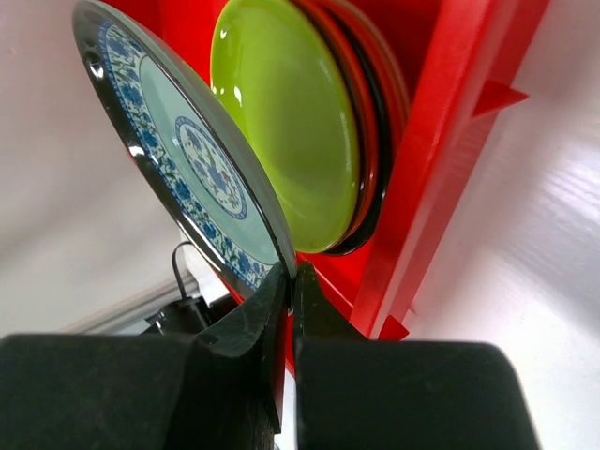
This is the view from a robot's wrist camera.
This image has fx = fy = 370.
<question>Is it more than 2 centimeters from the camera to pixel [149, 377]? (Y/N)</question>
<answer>Y</answer>
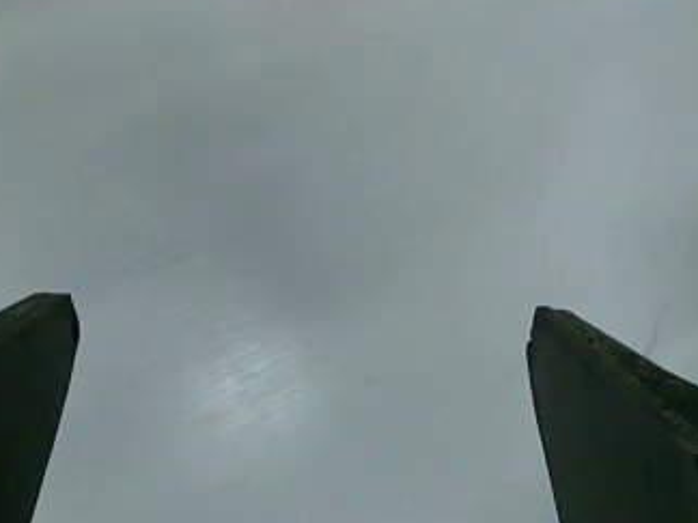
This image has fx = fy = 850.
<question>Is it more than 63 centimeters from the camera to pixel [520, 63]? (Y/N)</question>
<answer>N</answer>
